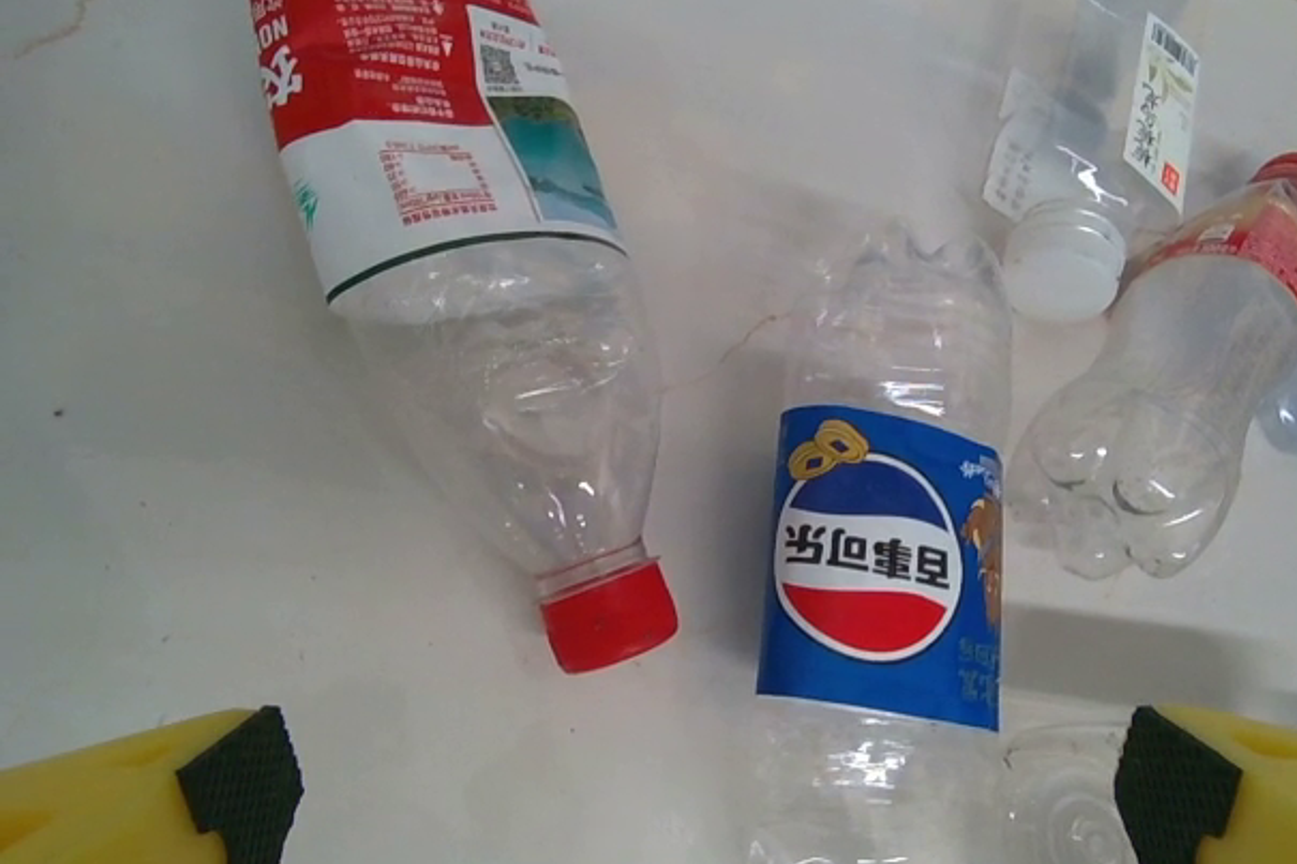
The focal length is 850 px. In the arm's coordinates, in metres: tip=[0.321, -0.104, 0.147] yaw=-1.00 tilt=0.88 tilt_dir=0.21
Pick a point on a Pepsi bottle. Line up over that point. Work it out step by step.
Pepsi bottle: at (873, 856)
Going straight down, the gripper lands at: (495, 754)
Error right in the picture ~ 0.079 m
Error up in the picture ~ -0.022 m
Picture right, in the arm's axes = (cos(yaw), sin(yaw)) = (cos(-1.00), sin(-1.00)) = (0.540, -0.841)
Picture up, in the arm's axes = (-sin(yaw), cos(yaw)) = (0.841, 0.540)
Move = error right * picture right + error up * picture up = 0.079 * (0.540, -0.841) + (-0.022) * (0.841, 0.540) = (0.024, -0.078) m
New position = tip + move = (0.321, -0.104) + (0.024, -0.078) = (0.345, -0.182) m
Length of the move = sqrt(0.024**2 + (-0.078)**2) = 0.082 m
Lined up to begin with (within 0.02 m)? 0.082 >= 0.02, so no
